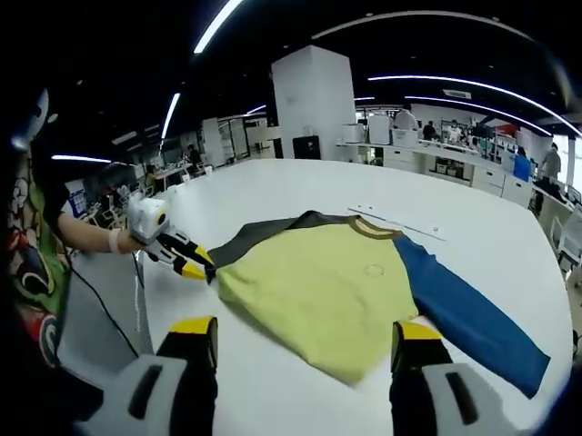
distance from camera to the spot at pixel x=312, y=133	8.8 feet
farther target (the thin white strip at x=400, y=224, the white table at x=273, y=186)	the white table
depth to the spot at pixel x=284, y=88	8.6 feet
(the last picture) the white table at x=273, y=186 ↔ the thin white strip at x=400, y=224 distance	1.9 feet
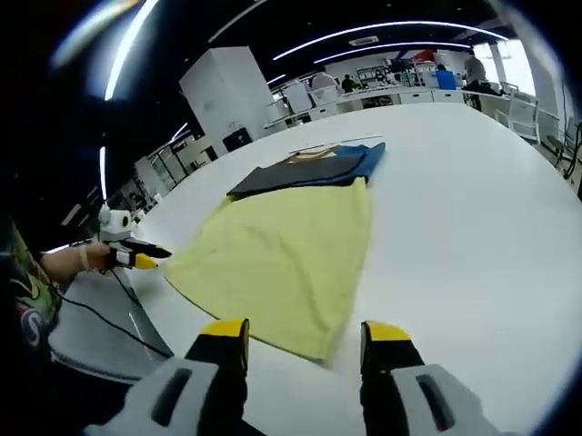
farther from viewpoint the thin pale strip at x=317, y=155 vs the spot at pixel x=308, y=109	the spot at pixel x=308, y=109
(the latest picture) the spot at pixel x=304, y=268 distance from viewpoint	0.6 feet
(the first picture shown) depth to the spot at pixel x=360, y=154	10.2 feet
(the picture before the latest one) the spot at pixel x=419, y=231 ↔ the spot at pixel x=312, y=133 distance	8.9 feet
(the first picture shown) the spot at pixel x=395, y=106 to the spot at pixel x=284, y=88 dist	13.6 feet
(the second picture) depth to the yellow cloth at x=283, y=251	0.7 feet
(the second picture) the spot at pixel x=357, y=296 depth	0.5 feet
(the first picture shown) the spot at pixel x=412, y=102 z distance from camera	14.4 feet
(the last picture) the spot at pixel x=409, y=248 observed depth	0.5 feet
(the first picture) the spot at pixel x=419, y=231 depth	1.3 feet
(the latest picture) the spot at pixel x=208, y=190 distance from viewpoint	2.1 feet
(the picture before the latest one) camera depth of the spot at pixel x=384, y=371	0.5 feet
